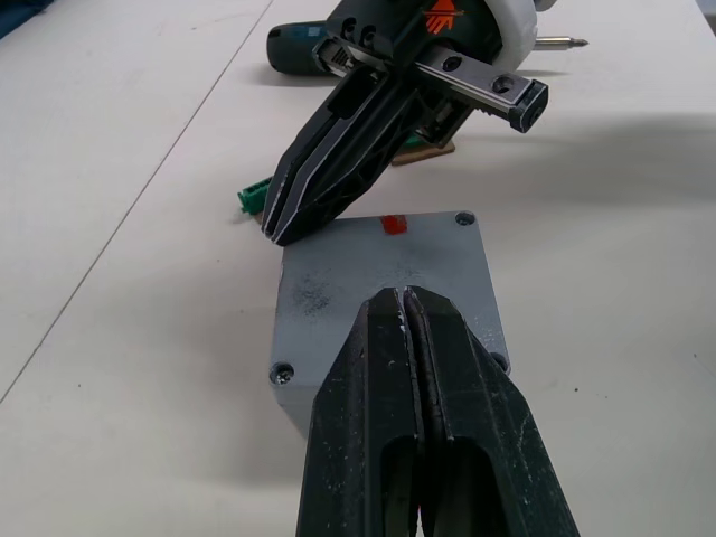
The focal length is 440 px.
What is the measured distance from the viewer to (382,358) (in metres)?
0.067

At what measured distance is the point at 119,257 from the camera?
26.8 centimetres

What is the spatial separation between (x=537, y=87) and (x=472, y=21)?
3.9cm

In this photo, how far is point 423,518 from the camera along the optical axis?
0.207 ft

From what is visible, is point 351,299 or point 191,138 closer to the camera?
point 351,299

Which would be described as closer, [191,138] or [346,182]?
[346,182]

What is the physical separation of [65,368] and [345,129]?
0.194m

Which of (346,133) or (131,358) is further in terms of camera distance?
(131,358)

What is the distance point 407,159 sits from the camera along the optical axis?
27.6 cm

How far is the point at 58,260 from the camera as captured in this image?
271 millimetres

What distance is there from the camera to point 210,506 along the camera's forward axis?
17.5cm

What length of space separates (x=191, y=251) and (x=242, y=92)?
0.555 feet

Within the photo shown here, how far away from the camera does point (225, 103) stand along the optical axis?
358 mm

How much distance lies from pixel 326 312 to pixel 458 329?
7.4cm

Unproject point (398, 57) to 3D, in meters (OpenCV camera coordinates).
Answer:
(0.013, -0.066, 0.138)

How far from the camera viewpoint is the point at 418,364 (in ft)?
0.221

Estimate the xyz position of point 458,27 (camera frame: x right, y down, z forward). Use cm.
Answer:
(3.3, -7.9, 14.3)

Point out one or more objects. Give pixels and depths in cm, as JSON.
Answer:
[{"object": "lid", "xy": [352, 274], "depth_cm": 14.5}, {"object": "screwdriver", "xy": [299, 47], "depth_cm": 32.9}]
